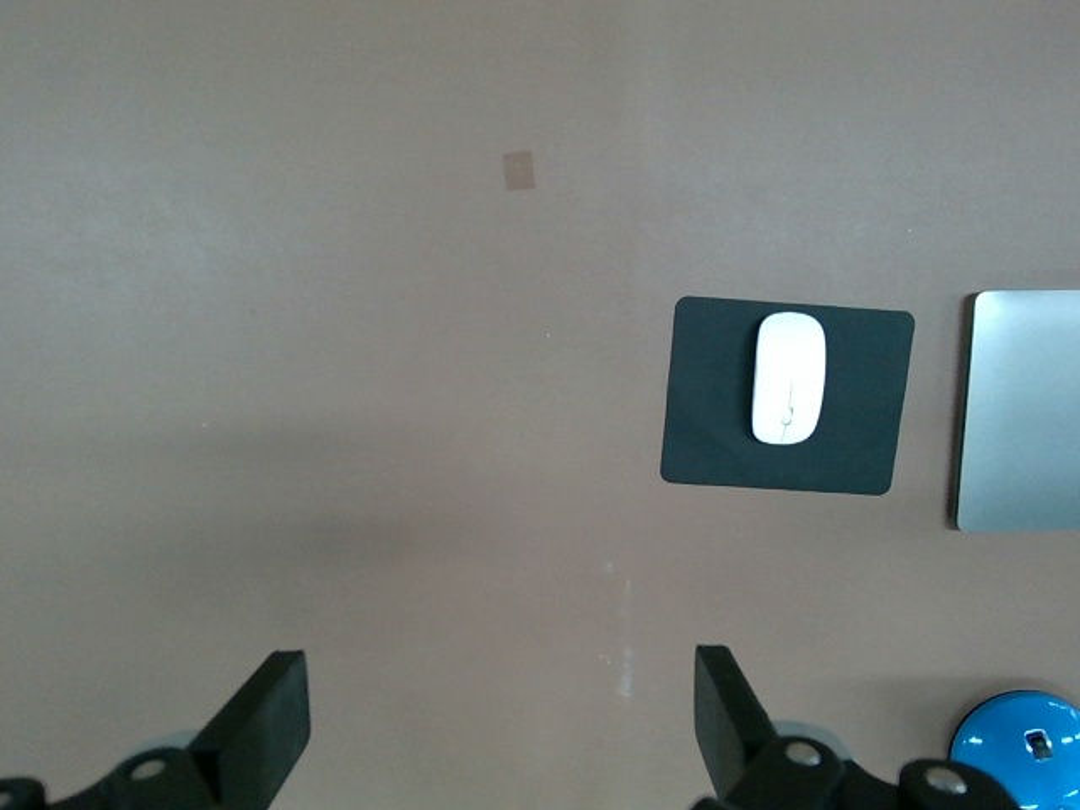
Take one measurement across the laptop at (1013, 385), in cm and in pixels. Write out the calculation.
Real size: about 21.2 cm
Edge pixels: (1013, 291), (1013, 530)
Size in pixels = 530 - 291 = 239 px
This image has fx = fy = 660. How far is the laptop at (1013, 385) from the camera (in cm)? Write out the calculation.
Depth = focal length * real size / size in pixels = 660 * 21.2 / 239 = 58.5 cm
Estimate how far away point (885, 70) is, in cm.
52.3
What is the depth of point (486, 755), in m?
0.619
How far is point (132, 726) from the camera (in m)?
0.613
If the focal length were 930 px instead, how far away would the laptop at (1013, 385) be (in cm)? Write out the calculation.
Depth = focal length * real size / size in pixels = 930 * 21.2 / 239 = 82.5 cm
